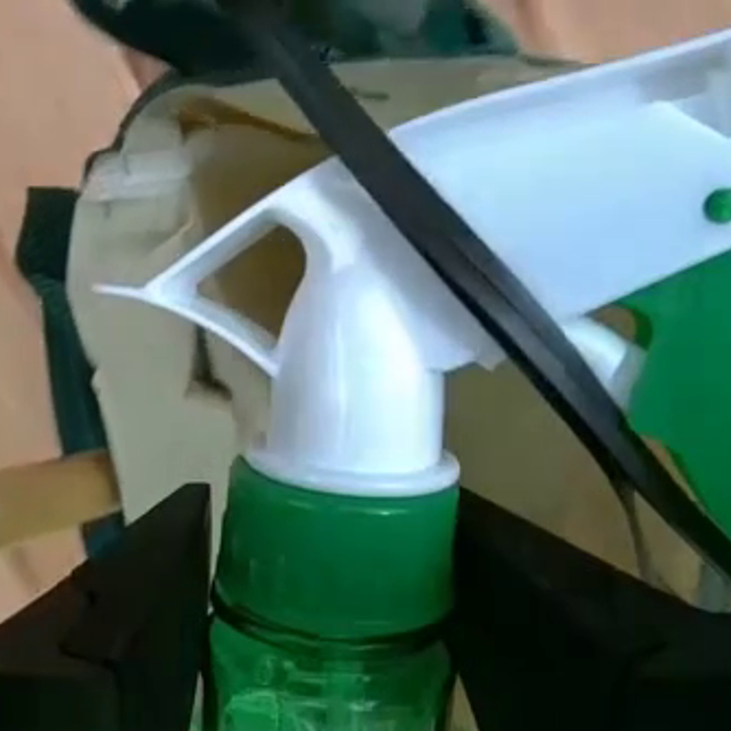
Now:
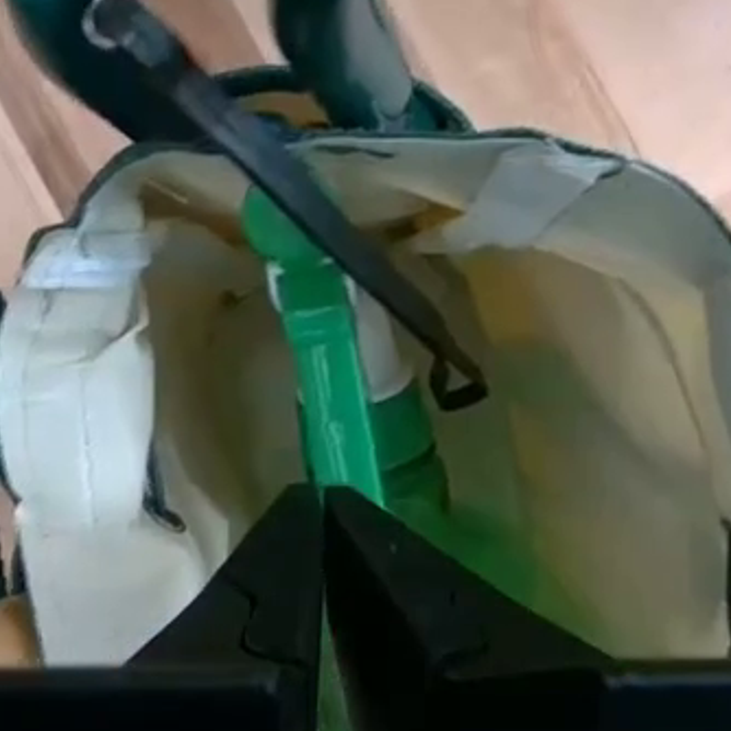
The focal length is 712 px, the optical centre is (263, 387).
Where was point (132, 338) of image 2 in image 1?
[180, 237]
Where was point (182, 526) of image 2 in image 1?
[229, 395]
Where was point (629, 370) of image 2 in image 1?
hidden
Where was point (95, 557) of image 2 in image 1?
[154, 416]
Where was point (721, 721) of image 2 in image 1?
on the gripper
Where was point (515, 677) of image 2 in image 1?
on the gripper
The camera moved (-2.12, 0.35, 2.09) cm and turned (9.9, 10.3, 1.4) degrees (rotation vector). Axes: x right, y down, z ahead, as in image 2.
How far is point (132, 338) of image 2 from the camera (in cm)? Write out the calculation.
In image 1: (180, 237)
Lens distortion: small
Without the rotation = (180, 237) rotated by (-9.9, -10.3, -1.4) degrees = (47, 363)
Shift in x = 47 - 132 = -85 px
Pixels from centre = 47 - 263 = -216 px
Depth = (focal length × move right - pixels from centre × move ahead) / shift = (712 × (-2.12) - (-216) × 2.09) / (-85) = (-1509.44 - (-451.44)) / (-85) = -1058 / (-85) = 12.4 cm
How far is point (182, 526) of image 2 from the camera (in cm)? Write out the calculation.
In image 1: (229, 395)
Lens distortion: small
Without the rotation = (229, 395) rotated by (-9.9, -10.3, -1.4) degrees = (98, 524)
Shift in x = 98 - 182 = -84 px
Pixels from centre = 98 - 263 = -165 px
Depth = (focal length × move right - pixels from centre × move ahead) / shift = (712 × (-2.12) - (-165) × 2.09) / (-84) = (-1509.44 - (-344.85)) / (-84) = -1164.59 / (-84) = 13.9 cm
